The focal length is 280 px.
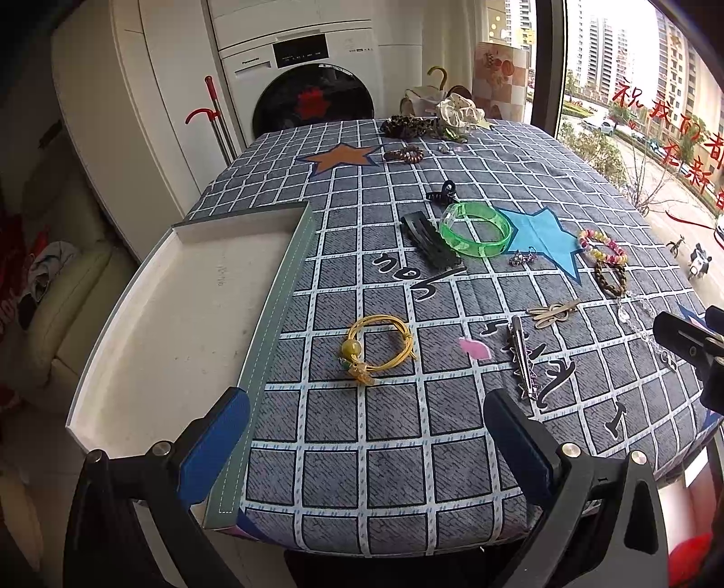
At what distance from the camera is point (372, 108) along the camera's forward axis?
93.0cm

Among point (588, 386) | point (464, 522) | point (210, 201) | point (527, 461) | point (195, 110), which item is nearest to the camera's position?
point (527, 461)

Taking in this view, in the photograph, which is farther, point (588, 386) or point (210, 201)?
point (210, 201)

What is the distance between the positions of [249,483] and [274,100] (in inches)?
44.84

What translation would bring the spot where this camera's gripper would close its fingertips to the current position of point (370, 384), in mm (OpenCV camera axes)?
(4, 12, 41)

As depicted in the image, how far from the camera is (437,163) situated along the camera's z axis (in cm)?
36.9

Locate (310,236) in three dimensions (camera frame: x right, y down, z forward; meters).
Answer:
(-0.055, -0.074, 0.272)

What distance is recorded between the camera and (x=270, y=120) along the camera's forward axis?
85.1 cm

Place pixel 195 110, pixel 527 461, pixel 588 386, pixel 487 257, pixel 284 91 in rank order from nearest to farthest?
pixel 527 461 → pixel 588 386 → pixel 487 257 → pixel 195 110 → pixel 284 91

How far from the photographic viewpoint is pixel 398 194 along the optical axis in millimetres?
322

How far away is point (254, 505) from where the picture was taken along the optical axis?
0.134 metres

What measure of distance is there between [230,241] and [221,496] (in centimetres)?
26.9

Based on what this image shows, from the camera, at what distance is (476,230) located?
267mm

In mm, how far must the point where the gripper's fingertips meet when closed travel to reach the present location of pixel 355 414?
51

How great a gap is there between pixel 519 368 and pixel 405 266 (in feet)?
0.425

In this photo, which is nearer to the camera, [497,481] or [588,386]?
[497,481]

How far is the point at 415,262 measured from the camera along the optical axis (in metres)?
0.246

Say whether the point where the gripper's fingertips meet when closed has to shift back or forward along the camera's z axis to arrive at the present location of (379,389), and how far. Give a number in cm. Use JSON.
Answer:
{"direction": "forward", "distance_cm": 4.8}

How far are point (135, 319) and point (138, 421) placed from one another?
132mm

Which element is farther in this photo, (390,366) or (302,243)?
(302,243)

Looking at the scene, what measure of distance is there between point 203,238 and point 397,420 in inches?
12.32

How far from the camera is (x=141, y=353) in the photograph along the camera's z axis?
213 mm

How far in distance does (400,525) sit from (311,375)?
11.6cm

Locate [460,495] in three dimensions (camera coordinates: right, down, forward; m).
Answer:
(0.055, 0.108, 0.129)

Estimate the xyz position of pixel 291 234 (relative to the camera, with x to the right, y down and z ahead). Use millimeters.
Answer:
(-80, -81, 286)

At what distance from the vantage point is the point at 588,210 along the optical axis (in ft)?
0.932

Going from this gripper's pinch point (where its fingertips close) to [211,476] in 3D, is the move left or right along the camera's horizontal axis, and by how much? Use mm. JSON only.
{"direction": "left", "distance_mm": 50}
